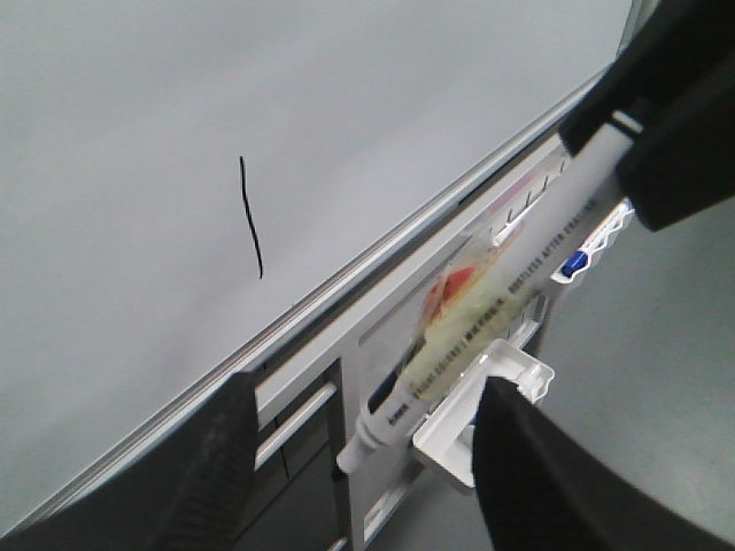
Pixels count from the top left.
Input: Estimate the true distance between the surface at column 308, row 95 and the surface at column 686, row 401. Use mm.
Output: 1268
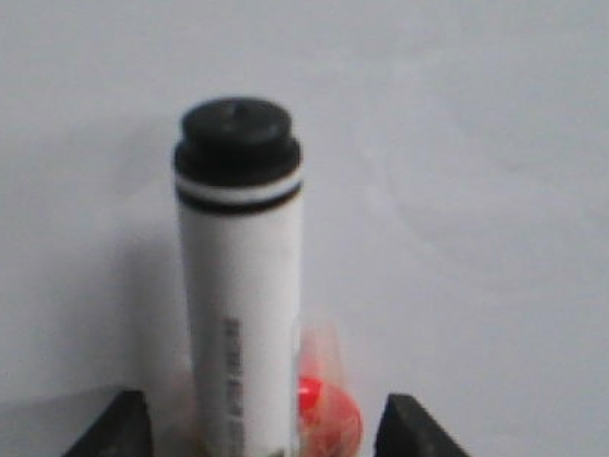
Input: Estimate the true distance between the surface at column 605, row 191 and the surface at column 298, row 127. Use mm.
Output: 59
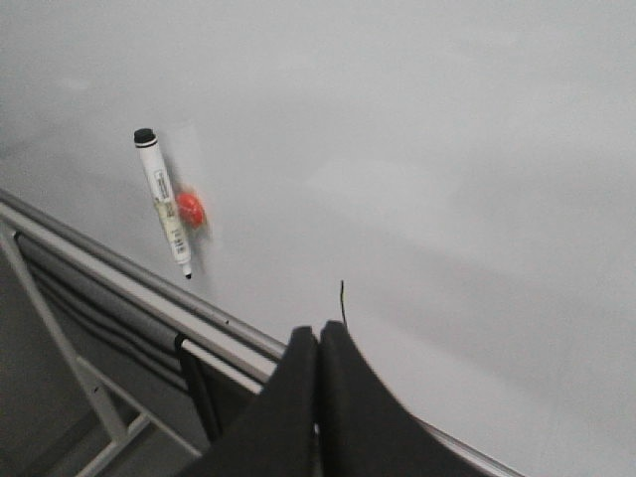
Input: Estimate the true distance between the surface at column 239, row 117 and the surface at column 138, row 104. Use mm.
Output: 105
